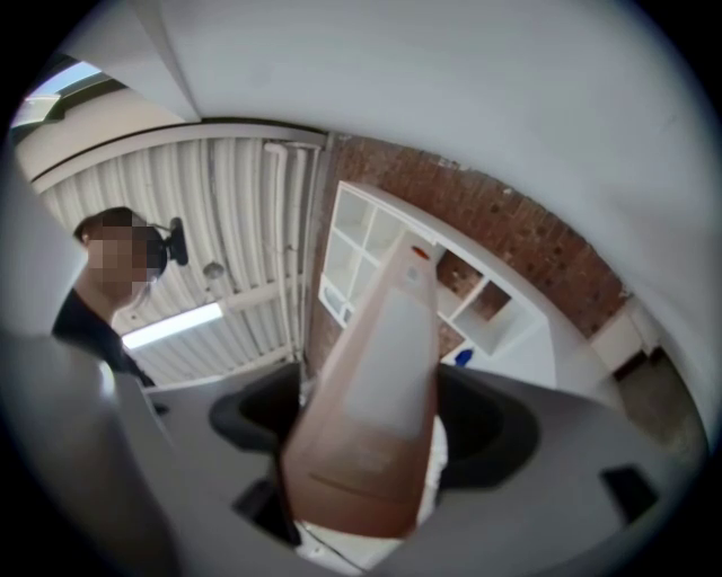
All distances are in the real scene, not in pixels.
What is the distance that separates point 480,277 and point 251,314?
300.3cm

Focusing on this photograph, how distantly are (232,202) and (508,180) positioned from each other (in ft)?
6.821

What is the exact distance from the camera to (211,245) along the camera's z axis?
4.604 feet

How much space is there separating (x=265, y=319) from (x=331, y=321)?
1.369 m

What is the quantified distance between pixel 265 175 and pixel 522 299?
2.119m

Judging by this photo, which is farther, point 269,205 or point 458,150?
point 269,205

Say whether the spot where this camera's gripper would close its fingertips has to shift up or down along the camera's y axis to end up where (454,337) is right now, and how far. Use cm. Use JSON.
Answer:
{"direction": "down", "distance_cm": 30.6}

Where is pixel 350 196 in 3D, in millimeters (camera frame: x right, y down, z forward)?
(-90, -552, 1002)

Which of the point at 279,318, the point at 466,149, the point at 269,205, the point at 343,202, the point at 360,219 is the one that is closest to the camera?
the point at 466,149

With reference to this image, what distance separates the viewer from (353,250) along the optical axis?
139.1 centimetres

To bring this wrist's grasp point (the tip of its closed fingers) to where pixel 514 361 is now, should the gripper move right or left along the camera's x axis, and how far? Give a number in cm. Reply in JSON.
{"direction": "right", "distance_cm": 52.9}

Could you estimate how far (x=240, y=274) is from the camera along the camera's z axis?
188.3 cm

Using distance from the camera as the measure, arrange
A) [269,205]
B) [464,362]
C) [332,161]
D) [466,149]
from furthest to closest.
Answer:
[269,205] > [332,161] > [464,362] > [466,149]

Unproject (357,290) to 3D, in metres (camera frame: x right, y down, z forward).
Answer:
(-0.054, 0.045, 1.210)

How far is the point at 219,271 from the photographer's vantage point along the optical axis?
4.207 feet

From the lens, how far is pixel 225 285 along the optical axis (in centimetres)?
181.2

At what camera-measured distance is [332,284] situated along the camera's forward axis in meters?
1.301

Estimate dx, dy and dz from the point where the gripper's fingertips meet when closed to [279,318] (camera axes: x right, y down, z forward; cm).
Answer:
(-158.5, 59.2, 283.3)

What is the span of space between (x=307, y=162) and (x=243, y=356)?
145.18 inches

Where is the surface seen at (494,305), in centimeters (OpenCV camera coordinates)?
(71.5, 12.2, 79.7)

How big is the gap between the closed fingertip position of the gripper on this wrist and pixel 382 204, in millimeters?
787

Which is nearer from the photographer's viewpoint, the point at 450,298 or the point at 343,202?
the point at 450,298

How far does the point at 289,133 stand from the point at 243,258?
4.783 ft

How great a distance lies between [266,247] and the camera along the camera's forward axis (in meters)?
1.926

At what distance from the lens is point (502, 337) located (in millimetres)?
603

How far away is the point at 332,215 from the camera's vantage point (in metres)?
1.581
